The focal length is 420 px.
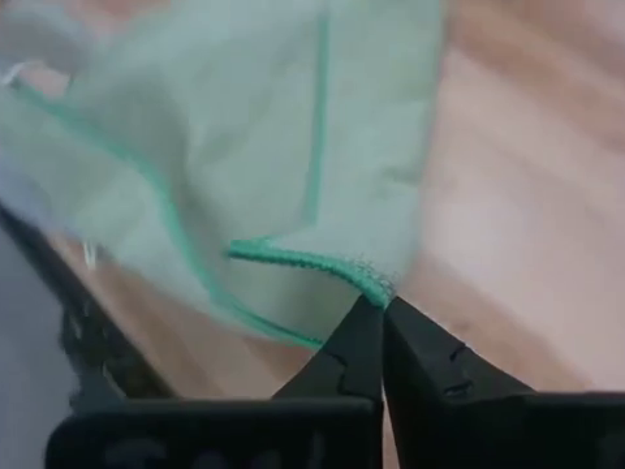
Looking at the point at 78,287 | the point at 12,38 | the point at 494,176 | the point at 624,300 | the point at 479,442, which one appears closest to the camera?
the point at 479,442

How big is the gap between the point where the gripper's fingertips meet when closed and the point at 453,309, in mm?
174

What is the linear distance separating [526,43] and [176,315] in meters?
0.328

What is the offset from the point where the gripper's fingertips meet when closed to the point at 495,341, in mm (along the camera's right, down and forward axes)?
(96, 47, 144)

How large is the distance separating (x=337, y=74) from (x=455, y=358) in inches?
11.72

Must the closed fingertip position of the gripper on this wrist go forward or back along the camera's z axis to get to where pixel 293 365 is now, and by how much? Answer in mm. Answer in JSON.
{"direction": "forward", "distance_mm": 164}

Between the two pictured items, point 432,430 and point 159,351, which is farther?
point 159,351

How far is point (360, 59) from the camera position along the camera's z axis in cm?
33.1

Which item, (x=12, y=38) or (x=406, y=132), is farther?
(x=12, y=38)

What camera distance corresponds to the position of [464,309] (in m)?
0.262

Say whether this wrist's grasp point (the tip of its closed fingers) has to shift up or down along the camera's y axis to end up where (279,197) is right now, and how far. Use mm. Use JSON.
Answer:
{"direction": "up", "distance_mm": 45}

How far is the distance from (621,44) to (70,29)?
46.9 cm

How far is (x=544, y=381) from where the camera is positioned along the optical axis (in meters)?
0.241

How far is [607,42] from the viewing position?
11.83 inches

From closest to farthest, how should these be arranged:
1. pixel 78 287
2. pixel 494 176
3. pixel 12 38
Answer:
1. pixel 494 176
2. pixel 78 287
3. pixel 12 38

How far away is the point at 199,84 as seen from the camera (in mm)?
340

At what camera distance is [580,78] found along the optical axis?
0.296 meters

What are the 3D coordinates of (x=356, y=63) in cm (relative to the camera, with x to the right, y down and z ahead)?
(3.4, -13.4, 33.0)

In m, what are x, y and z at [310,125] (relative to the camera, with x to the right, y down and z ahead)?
(-0.001, -0.082, 0.319)

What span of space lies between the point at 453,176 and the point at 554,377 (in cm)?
14.1

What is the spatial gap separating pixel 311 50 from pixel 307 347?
0.751 ft

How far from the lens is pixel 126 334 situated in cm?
30.1

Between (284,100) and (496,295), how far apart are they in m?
0.208

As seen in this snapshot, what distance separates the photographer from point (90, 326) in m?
0.308

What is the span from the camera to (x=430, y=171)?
29.6 centimetres

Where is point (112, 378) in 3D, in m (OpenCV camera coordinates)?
(-0.111, 0.080, 0.241)
